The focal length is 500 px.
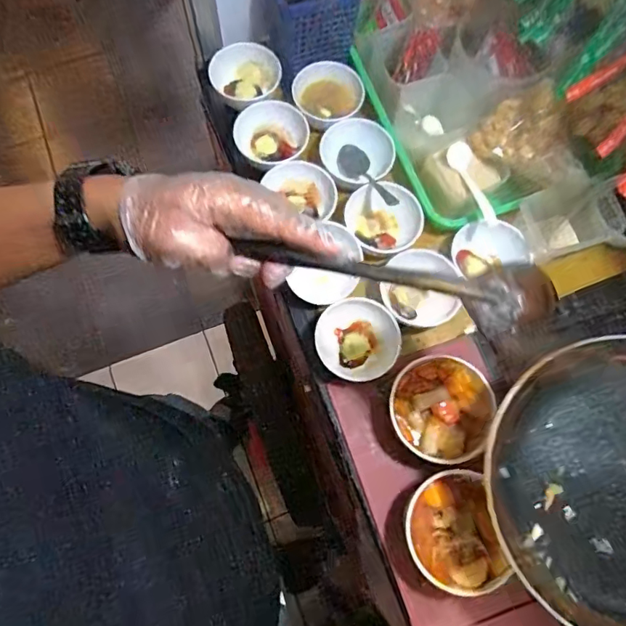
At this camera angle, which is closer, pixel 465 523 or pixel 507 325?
pixel 507 325

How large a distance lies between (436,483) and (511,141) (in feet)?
1.286

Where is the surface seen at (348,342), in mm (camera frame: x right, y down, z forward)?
(41, 34, 574)

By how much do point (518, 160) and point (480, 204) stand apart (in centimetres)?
6.3

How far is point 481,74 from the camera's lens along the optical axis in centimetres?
65.0

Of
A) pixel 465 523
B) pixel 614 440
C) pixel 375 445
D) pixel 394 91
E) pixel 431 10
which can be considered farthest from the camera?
pixel 394 91

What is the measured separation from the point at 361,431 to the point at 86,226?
362 millimetres

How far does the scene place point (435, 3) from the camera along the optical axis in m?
0.622

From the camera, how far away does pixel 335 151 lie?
2.093ft

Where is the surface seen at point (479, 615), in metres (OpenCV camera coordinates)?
(0.171, 0.310, 0.508)

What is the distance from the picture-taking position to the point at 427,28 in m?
0.639

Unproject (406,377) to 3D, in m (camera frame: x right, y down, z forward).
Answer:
(0.098, 0.067, 0.520)

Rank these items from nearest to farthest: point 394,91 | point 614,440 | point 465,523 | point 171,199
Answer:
point 171,199 < point 614,440 < point 465,523 < point 394,91

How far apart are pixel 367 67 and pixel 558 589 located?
63.9cm

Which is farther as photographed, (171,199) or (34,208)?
(34,208)

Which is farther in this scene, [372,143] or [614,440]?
[372,143]

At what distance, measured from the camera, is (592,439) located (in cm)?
43.4

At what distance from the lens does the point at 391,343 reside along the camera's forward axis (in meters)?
0.579

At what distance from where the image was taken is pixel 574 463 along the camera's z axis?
0.432m

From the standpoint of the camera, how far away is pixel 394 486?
0.548 m

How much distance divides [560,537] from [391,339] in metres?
0.254

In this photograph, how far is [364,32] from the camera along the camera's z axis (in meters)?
0.651

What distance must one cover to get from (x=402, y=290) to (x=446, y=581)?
12.22 inches
